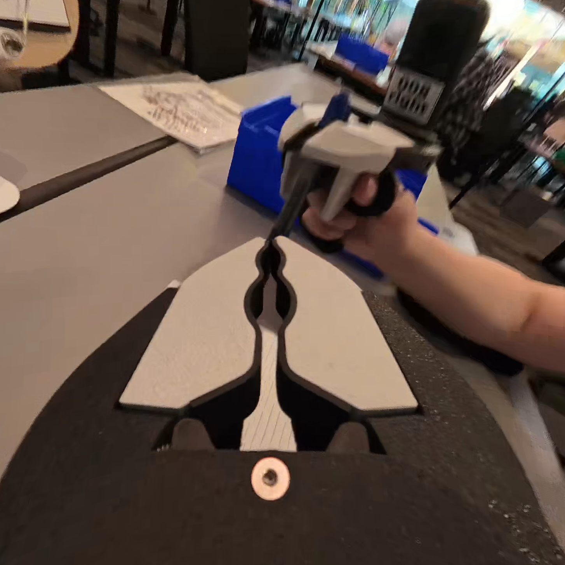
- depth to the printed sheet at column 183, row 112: 531 mm.
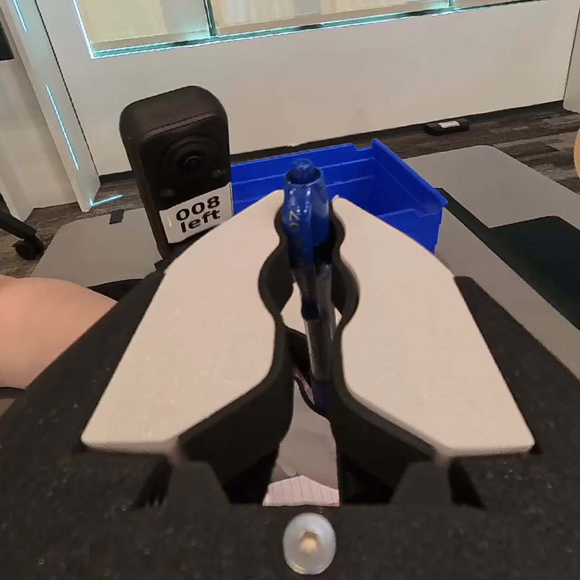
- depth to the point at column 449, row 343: 79 mm.
